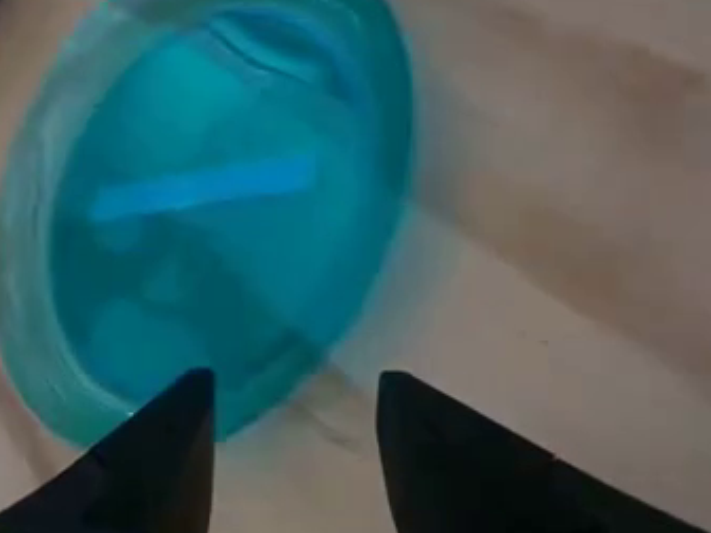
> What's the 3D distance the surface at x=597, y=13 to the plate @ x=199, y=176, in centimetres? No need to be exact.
approx 12 centimetres
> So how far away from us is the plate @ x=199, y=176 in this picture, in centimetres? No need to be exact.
Approximately 21 centimetres.
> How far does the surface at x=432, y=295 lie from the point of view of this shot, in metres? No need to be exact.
0.17 metres from the camera.
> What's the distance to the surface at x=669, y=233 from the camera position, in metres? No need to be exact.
Close to 0.15 metres.
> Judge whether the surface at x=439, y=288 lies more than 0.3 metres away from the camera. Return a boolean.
False
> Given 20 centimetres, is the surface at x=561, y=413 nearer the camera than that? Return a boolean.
True
